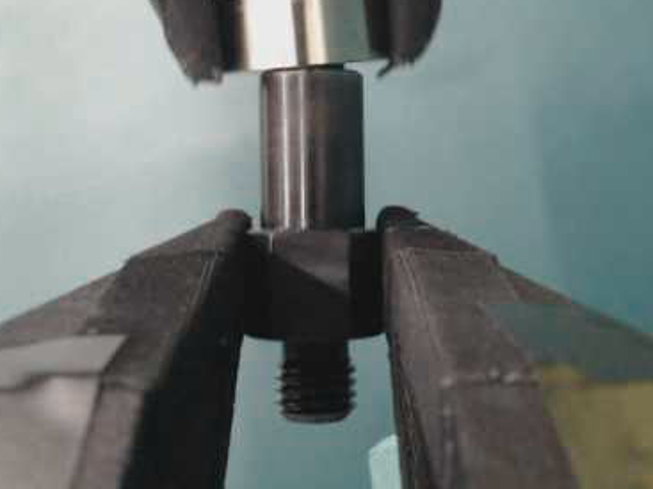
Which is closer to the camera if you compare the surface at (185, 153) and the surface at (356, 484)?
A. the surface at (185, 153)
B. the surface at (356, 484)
B
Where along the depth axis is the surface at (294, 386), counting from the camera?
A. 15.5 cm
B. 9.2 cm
A
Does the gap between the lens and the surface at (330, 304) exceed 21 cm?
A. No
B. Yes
A
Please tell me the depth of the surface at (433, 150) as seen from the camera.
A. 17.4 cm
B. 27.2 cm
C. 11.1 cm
B
